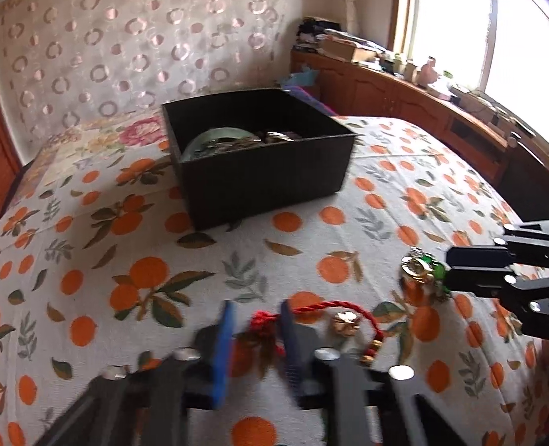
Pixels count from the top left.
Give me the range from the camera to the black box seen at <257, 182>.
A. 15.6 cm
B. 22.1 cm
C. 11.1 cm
A
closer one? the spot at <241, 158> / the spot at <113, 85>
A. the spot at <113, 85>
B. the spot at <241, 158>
B
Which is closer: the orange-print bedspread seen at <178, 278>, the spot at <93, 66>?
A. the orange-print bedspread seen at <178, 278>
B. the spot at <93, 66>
A
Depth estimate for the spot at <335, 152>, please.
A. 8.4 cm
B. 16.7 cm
B
